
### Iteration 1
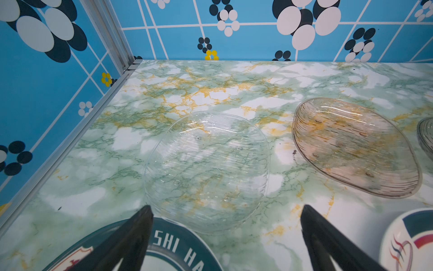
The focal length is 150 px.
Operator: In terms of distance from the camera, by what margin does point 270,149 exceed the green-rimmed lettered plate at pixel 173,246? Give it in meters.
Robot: approximately 0.072 meters
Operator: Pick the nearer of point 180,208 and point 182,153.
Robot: point 180,208
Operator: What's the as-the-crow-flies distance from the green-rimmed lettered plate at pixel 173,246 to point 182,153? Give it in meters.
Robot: approximately 0.103 meters
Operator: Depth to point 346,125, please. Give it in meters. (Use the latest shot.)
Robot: approximately 0.245 meters
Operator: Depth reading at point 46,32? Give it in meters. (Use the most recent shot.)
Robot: approximately 0.241 meters

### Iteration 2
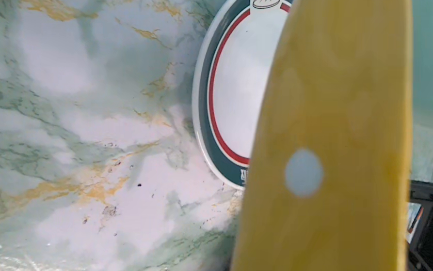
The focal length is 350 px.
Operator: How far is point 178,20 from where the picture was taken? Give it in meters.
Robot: approximately 0.255 meters
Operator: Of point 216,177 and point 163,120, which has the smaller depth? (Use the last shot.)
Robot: point 163,120

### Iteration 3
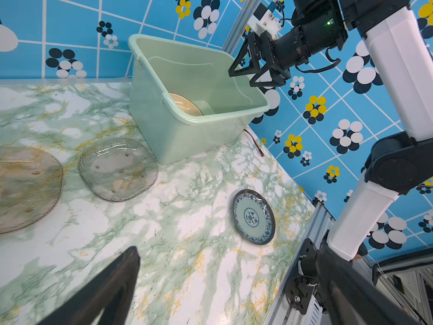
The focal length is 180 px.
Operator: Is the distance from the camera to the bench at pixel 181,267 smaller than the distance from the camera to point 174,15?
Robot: yes
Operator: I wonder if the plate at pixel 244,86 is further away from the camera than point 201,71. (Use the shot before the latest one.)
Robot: yes
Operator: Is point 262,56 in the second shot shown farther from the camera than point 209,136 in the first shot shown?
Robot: yes

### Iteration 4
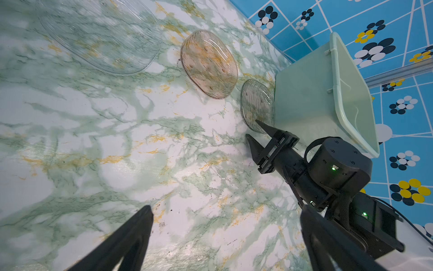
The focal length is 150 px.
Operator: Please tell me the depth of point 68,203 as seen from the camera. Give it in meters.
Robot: approximately 0.193 meters
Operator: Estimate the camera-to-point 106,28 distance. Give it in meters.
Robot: approximately 0.251 meters

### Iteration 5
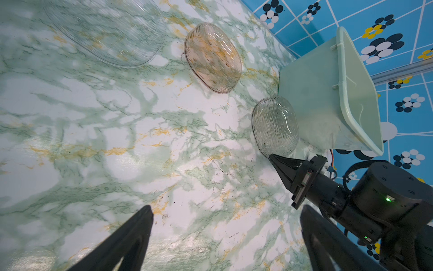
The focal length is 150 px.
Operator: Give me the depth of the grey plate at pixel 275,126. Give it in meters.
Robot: approximately 0.482 meters
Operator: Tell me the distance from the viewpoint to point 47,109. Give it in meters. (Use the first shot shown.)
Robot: approximately 0.243 meters
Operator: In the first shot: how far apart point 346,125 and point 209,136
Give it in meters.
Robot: approximately 0.221 meters
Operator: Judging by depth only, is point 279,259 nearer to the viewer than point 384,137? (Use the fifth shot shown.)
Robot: yes
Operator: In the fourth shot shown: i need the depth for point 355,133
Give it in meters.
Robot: approximately 0.364 meters
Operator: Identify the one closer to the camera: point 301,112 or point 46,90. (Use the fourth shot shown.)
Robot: point 46,90
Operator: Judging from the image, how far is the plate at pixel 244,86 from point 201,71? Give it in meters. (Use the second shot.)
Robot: approximately 0.060 meters
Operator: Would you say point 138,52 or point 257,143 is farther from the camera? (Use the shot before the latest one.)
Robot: point 257,143
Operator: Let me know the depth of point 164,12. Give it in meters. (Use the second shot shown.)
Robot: approximately 0.247 meters
